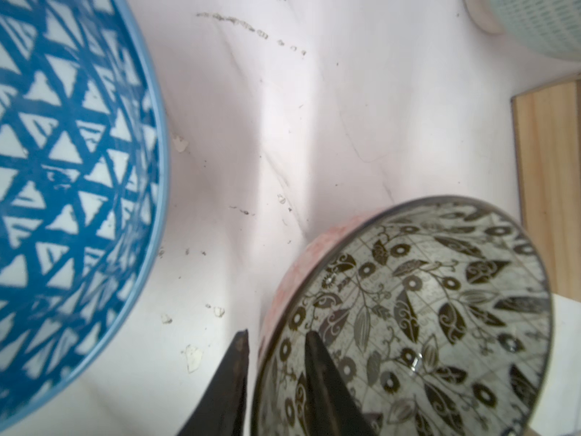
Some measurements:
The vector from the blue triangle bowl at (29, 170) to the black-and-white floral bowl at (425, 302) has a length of 17.9 centimetres.
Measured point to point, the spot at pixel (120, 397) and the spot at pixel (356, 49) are 19.1 centimetres apart.
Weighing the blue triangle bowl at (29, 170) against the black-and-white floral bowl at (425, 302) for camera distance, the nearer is the blue triangle bowl.
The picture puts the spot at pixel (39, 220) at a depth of 8.1 centimetres.
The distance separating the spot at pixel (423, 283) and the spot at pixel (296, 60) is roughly 12.1 centimetres.
